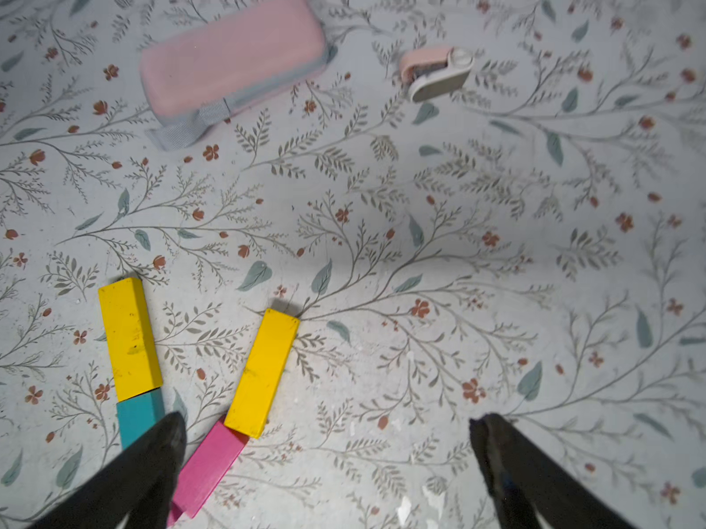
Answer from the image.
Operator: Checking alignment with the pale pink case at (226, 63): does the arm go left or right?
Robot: left
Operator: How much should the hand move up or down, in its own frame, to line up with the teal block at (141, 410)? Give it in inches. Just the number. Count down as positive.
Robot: 4.6
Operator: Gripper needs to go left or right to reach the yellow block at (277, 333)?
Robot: left
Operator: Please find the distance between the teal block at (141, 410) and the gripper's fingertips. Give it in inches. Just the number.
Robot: 8.7
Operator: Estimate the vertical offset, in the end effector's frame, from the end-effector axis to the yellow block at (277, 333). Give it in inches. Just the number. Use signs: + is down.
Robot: 2.9
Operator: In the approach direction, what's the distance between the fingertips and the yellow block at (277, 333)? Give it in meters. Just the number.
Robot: 0.134
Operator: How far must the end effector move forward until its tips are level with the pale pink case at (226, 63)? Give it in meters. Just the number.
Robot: 0.255
